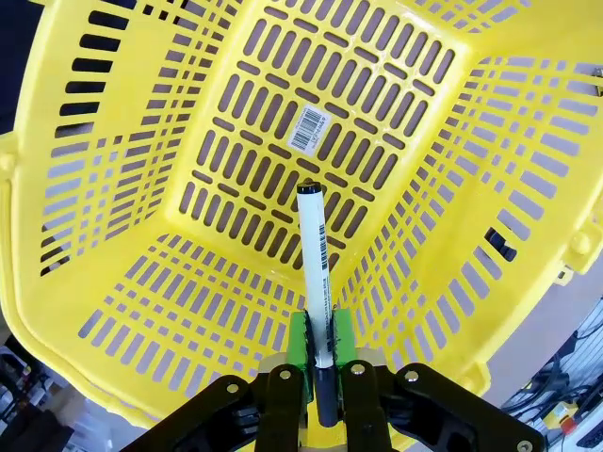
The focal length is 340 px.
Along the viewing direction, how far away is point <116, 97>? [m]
~0.168 m
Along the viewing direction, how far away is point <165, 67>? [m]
~0.196 m
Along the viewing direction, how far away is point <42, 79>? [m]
~0.110 m
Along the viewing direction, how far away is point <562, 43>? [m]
~0.134 m
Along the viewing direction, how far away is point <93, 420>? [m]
~2.034 m
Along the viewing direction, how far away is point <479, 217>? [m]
~0.175 m
